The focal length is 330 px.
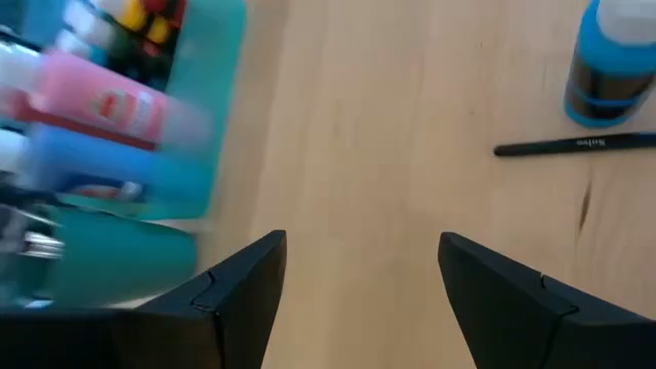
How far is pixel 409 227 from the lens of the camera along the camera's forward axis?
0.732 ft

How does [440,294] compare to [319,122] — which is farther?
[319,122]

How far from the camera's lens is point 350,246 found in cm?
24.4

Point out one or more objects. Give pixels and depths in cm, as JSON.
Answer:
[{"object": "tray", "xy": [195, 155], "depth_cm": 31.1}, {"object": "blue bottle", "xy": [610, 63], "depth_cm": 12.2}]

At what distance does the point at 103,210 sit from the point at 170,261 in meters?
0.071

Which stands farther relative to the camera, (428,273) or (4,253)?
(4,253)

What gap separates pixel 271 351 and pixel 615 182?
0.255 meters

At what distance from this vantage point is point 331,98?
0.901ft

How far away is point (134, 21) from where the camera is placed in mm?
337

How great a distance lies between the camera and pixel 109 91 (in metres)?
0.264

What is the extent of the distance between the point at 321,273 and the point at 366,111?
0.422 feet

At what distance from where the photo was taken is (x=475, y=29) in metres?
0.222

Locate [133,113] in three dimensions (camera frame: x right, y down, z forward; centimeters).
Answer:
(-16.9, -6.4, 28.2)

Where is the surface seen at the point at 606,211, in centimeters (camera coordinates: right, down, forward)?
(14.3, 1.2, 17.0)

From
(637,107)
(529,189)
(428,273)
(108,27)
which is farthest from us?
(108,27)

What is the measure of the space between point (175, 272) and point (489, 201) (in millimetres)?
271

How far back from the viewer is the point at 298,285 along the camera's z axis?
0.858ft

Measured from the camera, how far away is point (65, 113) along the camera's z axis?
0.826ft
